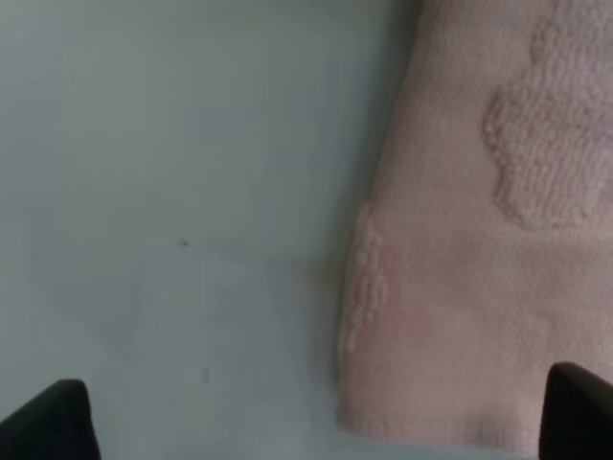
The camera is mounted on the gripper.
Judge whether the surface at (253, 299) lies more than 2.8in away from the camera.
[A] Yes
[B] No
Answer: [A]
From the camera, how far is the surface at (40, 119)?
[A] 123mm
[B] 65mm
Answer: [A]
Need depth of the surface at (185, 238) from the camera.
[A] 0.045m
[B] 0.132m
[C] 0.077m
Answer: [B]
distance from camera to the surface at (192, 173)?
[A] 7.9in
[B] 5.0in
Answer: [B]
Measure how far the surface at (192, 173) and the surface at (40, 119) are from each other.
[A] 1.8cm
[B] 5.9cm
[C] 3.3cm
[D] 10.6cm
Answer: [C]
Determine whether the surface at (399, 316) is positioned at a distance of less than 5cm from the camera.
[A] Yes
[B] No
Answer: [B]
